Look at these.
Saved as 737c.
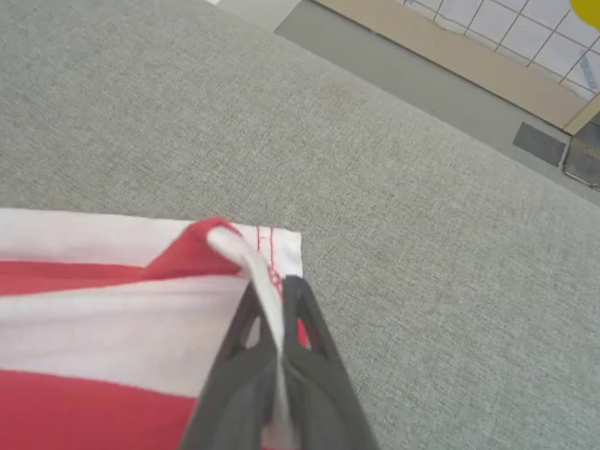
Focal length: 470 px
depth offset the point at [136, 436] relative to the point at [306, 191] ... -6.9 cm.
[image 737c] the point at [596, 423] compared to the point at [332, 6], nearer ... The point at [596, 423].
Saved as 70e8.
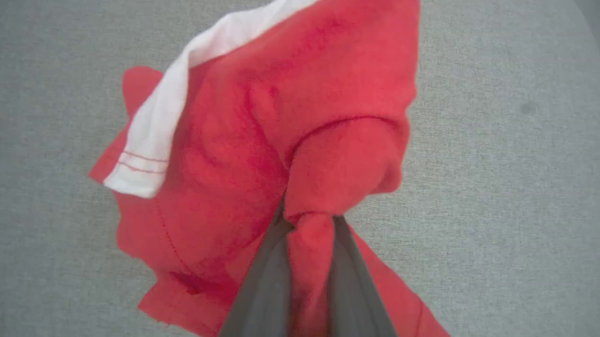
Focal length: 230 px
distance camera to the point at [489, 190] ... 17.1 cm.
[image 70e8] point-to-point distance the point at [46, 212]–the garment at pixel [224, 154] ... 12.8 cm.
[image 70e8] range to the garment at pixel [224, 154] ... 11.7 cm.
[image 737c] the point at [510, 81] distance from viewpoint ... 72.2 cm.
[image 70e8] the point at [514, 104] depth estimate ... 18.9 cm.
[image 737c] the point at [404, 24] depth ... 74.1 cm.
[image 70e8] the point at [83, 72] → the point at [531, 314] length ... 35.9 cm.
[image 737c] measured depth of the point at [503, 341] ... 18.5 cm.
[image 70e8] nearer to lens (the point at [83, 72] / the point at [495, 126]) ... The point at [83, 72].
